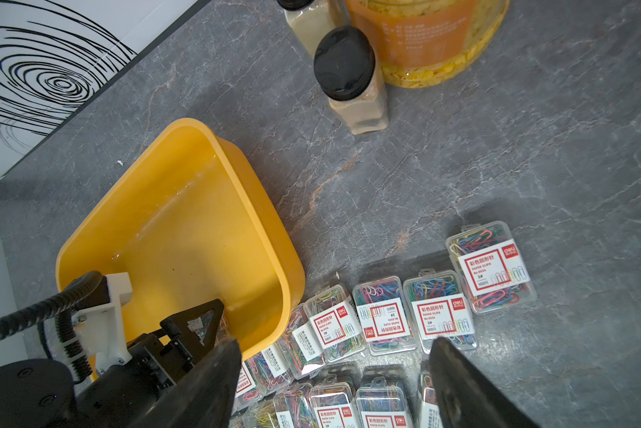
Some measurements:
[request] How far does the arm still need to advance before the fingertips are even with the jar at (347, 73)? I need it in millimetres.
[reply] Around 125 mm
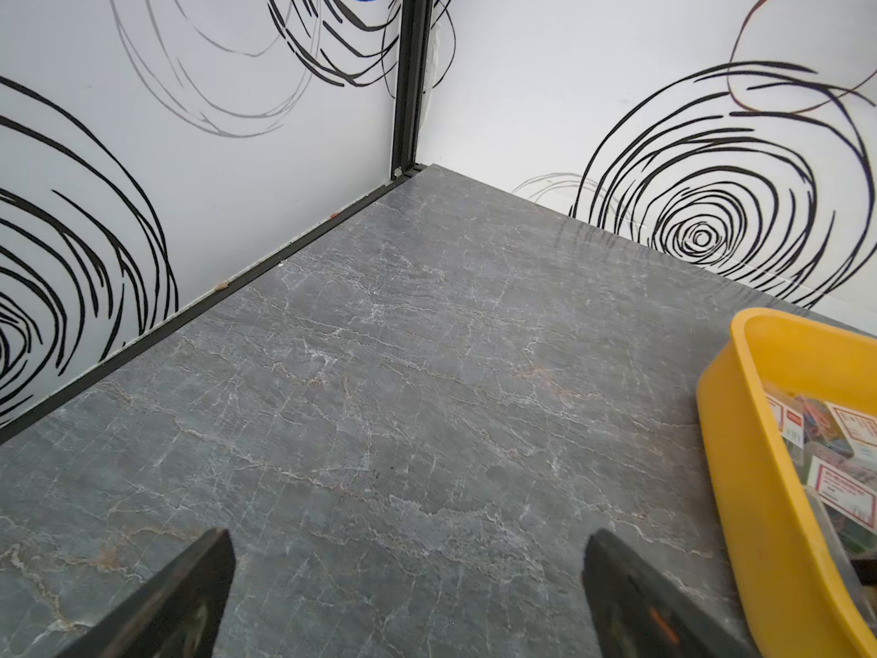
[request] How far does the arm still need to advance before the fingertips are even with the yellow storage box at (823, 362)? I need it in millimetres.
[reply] Around 181 mm
